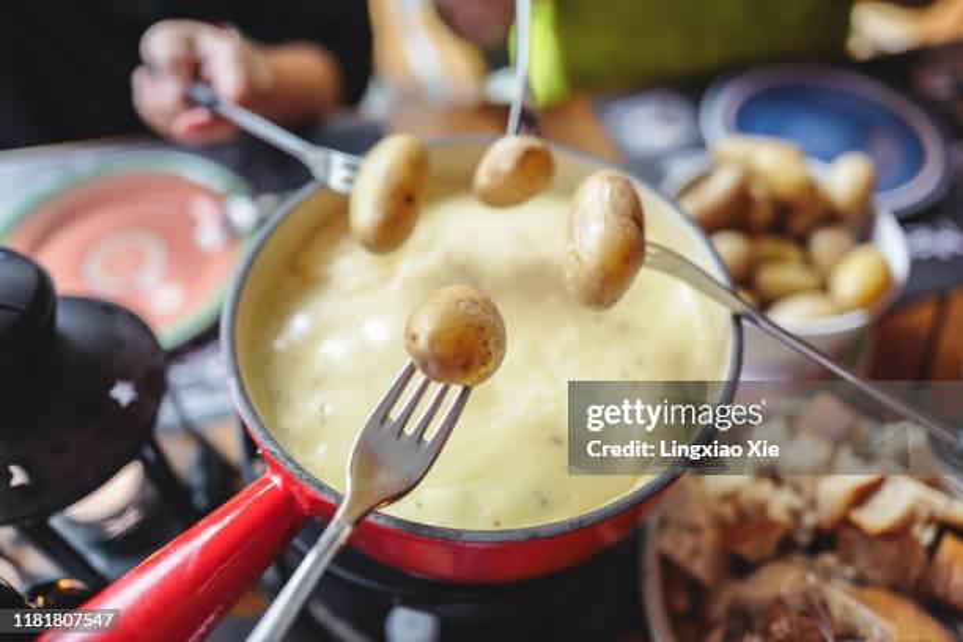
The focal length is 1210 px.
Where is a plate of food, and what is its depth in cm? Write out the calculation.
Pixel: (837, 126)
Edges: (712, 85), (948, 164)
Size in the image = √((948 - 712)² + (164 - 85)²) = 249 px
Actual size ≈ 17.8 cm
Distance = focal length × actual size / size in the image = 1210 × 17.8 / 249 = 86.5 cm
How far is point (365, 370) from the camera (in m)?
0.532
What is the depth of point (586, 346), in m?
0.544
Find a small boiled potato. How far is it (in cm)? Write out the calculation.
Pixel: (603, 239)
Edges: (595, 309), (611, 172)
Size in the image = √((611 - 595)² + (309 - 172)²) = 138 px
Actual size ≈ 5.4 cm
Distance = focal length × actual size / size in the image = 1210 × 5.4 / 138 = 47.3 cm
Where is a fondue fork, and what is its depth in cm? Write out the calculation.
Pixel: (790, 339)
Edges: (645, 247), (960, 446)
Size in the image = √((960 - 645)² + (446 - 247)²) = 373 px
Actual size ≈ 15.3 cm
Distance = focal length × actual size / size in the image = 1210 × 15.3 / 373 = 49.6 cm
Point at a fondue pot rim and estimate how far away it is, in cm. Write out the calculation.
Pixel: (414, 526)
Edges: (221, 346), (712, 427)
Size in the image = √((712 - 221)² + (427 - 346)²) = 498 px
Actual size ≈ 18.9 cm
Distance = focal length × actual size / size in the image = 1210 × 18.9 / 498 = 45.9 cm
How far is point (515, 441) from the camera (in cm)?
51.1
